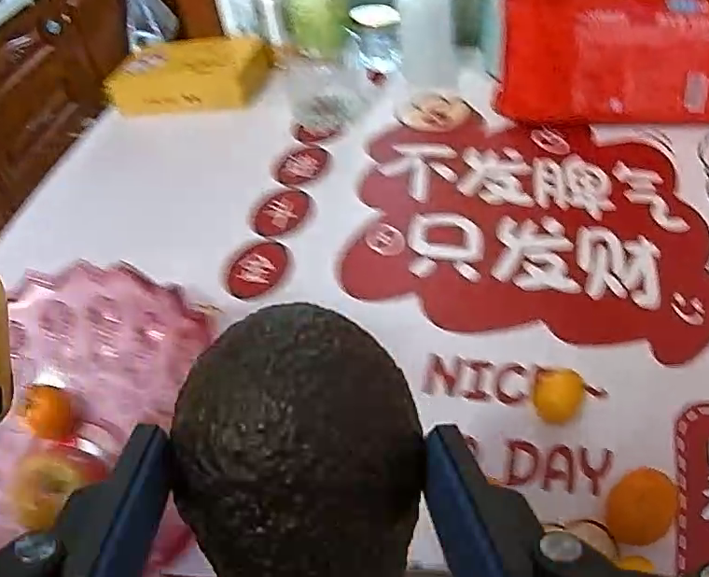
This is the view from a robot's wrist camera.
**Question:** State how much farther from the camera the spot at column 244, row 235 is than the dark avocado @ column 294, row 484. I need it in mm.
**Answer:** 387

**Question:** Between the tray @ column 106, row 316 and the apple @ column 48, row 484, what's closest to the camera?
**Answer:** apple

**Question:** What is the depth value of the red carton pack @ column 613, row 54 (mm)?
**Answer:** 480

**Question:** The yellow box @ column 192, row 74 is less than 300 mm from camera, true?
**Answer:** Nope.

**Question:** The spot at column 147, row 161 or the spot at column 451, row 285: which one is nearer the camera?
**Answer:** spot at column 451, row 285

**Question:** For the log: distance between the dark avocado @ column 294, row 484 and the apple @ column 48, row 484 (mm)?
**Answer:** 260

**Question:** The spot at column 590, row 532 or the spot at column 664, row 124, which one's closer?
**Answer:** spot at column 590, row 532

